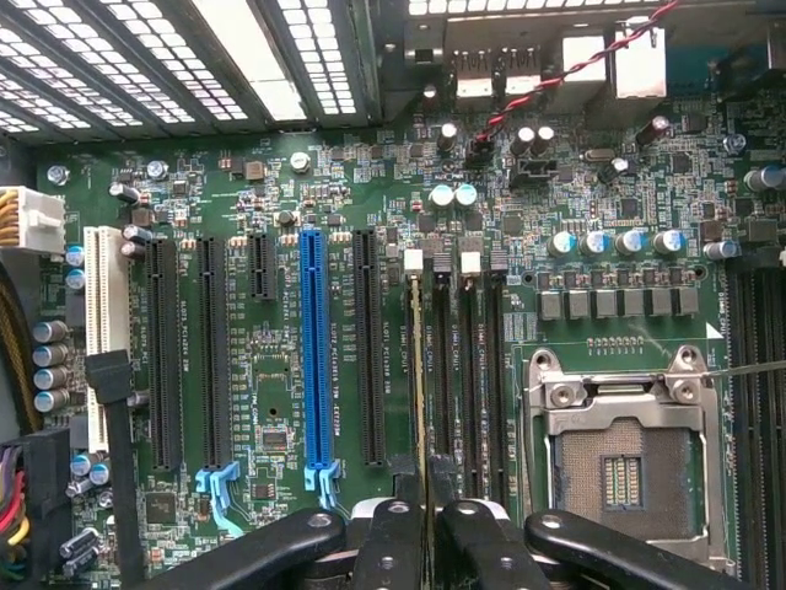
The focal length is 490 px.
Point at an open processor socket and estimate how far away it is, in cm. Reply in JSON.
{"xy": [619, 461], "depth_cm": 18.4}
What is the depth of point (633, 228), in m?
0.19
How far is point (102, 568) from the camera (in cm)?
19.4
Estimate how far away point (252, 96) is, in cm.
16.4
